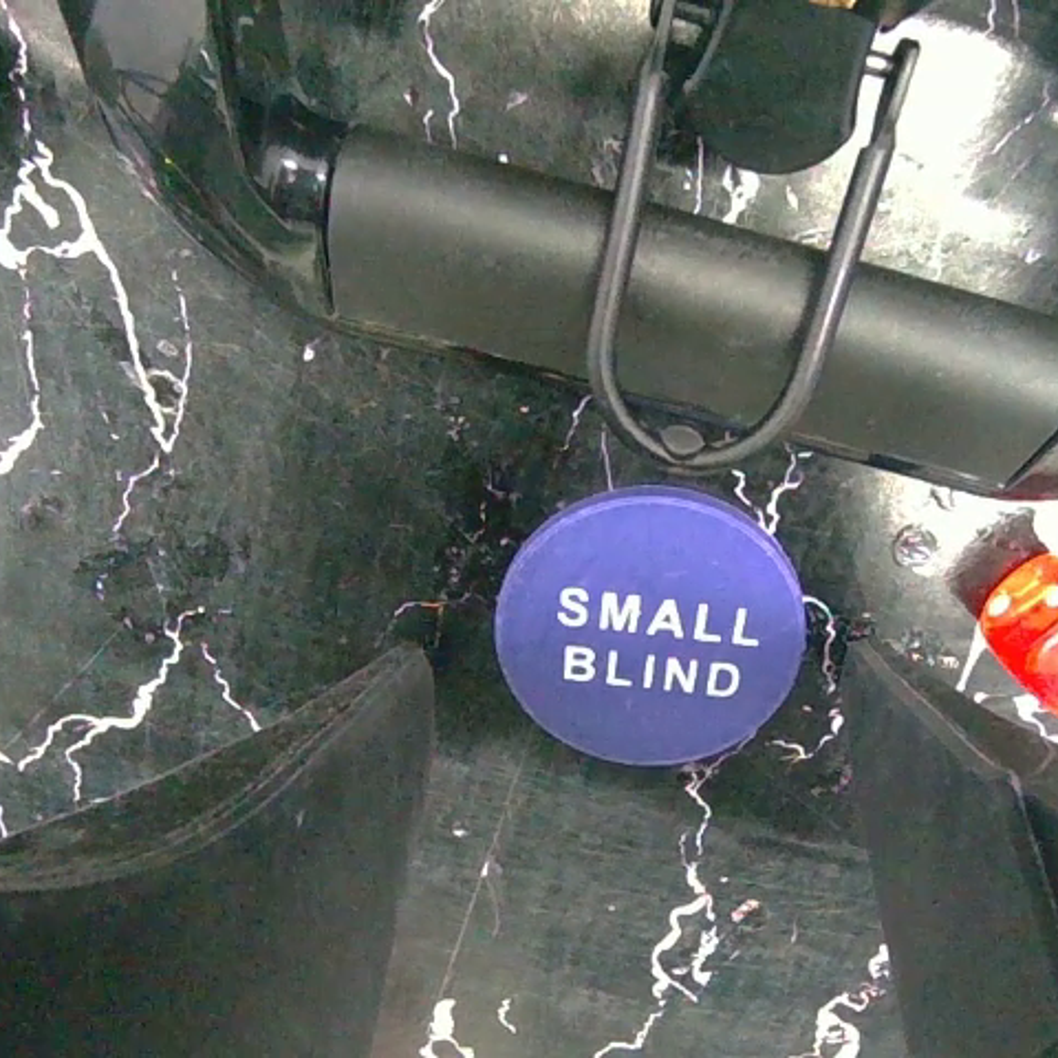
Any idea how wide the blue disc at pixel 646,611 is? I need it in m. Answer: 0.045 m.
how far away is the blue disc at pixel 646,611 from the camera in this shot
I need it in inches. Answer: 5.5 in.
